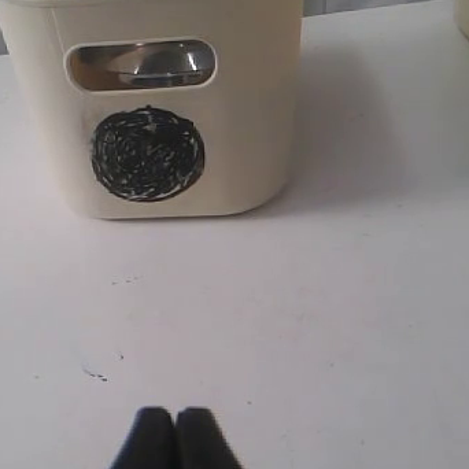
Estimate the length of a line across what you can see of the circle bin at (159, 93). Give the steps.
True span: about 15.3 cm
Edges: (26, 98), (294, 98)
Apparent span = 294 - 26 = 268 px
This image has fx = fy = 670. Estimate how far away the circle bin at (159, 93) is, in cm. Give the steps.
Distance from the camera = focal length * true span / apparent span = 670 * 15.3 / 268 = 38.2 cm
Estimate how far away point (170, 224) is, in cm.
42.9
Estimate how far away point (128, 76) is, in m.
0.376
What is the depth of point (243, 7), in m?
0.328
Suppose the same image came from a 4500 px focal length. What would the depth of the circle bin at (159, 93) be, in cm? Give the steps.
Distance from the camera = focal length * true span / apparent span = 4500 * 15.3 / 268 = 256.9 cm
